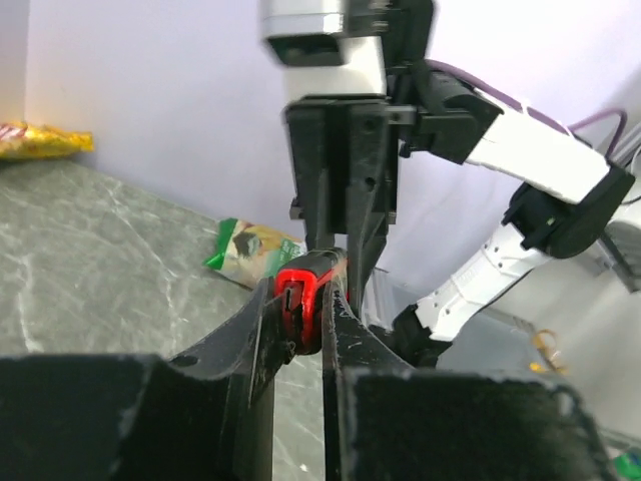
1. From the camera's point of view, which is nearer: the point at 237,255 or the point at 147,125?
The point at 237,255.
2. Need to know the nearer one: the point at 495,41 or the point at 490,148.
The point at 490,148.
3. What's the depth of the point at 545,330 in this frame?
About 1.066 m.
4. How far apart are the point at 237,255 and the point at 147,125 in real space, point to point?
About 0.319 m.
